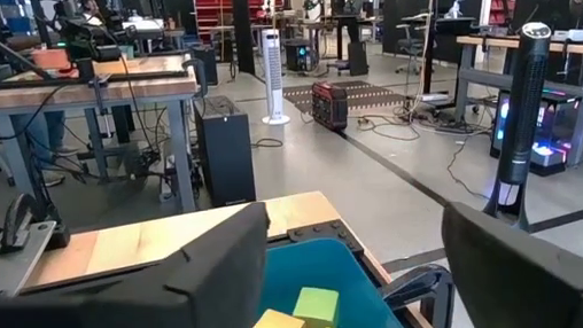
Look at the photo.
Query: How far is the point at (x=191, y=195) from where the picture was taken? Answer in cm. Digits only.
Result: 172
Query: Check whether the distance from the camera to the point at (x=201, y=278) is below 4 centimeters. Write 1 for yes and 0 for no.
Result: 0
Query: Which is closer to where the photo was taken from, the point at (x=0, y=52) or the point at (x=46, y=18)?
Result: point at (x=0, y=52)
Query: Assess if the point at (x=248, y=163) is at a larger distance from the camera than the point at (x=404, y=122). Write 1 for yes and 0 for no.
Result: 0
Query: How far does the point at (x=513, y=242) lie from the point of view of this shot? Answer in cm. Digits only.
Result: 8
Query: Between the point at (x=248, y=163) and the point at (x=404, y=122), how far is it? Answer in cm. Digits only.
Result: 211
